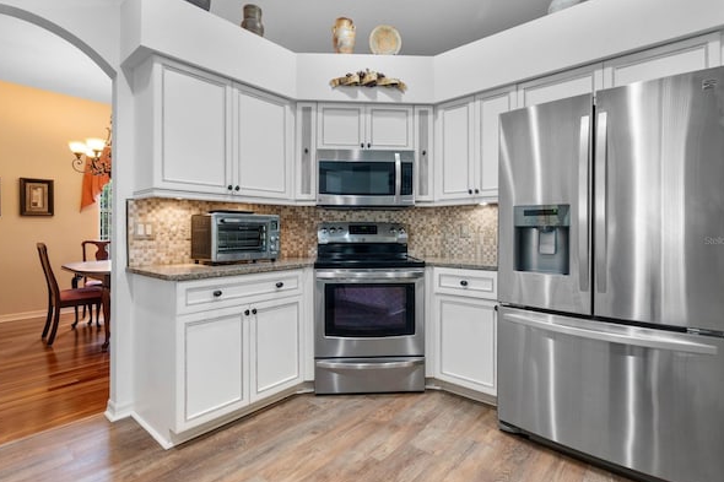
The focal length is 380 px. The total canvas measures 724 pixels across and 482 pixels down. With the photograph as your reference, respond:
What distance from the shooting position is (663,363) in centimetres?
168

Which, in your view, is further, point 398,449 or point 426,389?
point 426,389

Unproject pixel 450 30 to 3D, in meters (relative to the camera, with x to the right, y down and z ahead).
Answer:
(0.77, -1.82, 3.27)

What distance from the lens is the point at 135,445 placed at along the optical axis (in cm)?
206

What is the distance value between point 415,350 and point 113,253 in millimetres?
2122

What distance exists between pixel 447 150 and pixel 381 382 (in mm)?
1835

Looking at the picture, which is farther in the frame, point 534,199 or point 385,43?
point 385,43

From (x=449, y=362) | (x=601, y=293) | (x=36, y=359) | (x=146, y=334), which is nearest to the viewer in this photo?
(x=601, y=293)

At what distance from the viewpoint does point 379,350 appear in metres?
2.70

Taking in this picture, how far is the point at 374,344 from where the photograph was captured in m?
2.69

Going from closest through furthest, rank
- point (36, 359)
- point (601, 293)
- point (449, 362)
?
point (601, 293), point (449, 362), point (36, 359)

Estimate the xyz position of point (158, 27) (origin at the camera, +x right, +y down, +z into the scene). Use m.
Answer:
(-1.18, -1.24, 2.16)

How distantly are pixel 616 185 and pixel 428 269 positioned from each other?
128 cm

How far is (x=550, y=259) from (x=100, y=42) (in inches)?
118

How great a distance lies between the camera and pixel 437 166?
3.04m

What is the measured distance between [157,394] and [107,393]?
923 mm

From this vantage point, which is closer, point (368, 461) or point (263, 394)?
point (368, 461)

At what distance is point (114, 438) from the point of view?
6.98ft

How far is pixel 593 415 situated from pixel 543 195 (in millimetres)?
1114

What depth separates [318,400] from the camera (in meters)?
2.63

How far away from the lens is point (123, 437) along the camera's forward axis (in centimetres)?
214

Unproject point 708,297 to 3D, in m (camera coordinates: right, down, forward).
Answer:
(1.44, 0.23, 1.59)

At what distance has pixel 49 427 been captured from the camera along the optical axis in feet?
7.33
